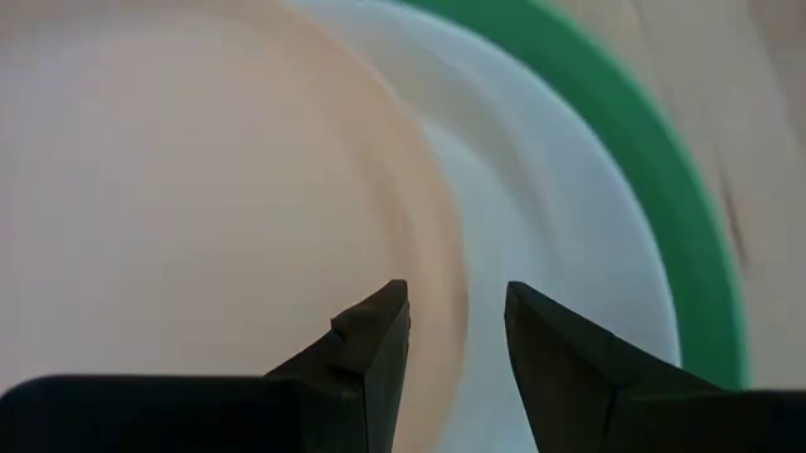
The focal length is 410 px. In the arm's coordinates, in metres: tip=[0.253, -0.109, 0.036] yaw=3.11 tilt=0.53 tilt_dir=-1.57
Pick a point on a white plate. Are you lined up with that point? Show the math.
White plate: at (542, 252)
Where the gripper would land: (438, 302)
Gap right in the image: about 0.035 m
Gap up in the image: about 0.017 m
Image right, in the arm's axes = (cos(yaw), sin(yaw)) = (cos(3.11), sin(3.11)) = (-1.000, 0.032)
Image up, in the arm's axes = (-sin(yaw), cos(yaw)) = (-0.032, -1.000)
Move = gap right * image right + gap up * image up = 0.035 * (-1.000, 0.032) + 0.017 * (-0.032, -1.000) = (-0.036, -0.016) m
Target = tip + move = (0.253, -0.109) + (-0.036, -0.016) = (0.217, -0.125) m
Length of the move = sqrt((-0.036)^2 + (-0.016)^2) = 0.039 m
Lined up (within 0.02 m)? 0.039 >= 0.02, so no
